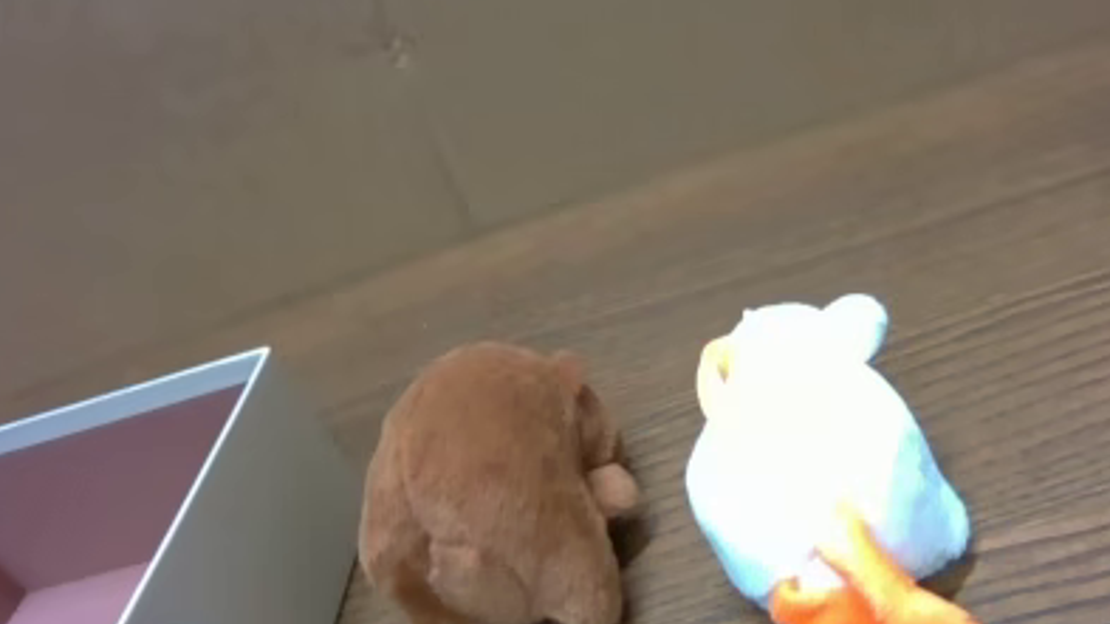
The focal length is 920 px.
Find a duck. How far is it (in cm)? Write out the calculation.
Location: (823, 495)
Edges: (722, 562), (942, 474)
Apparent size = √((942 - 722)² + (562 - 474)²) = 237 px
Actual size ≈ 7.1 cm
Distance from the camera = focal length · actual size / apparent size = 920 · 7.1 / 237 = 27.6 cm
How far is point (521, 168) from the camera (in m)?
0.611
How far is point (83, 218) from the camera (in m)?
0.605
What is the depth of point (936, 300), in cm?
40.8
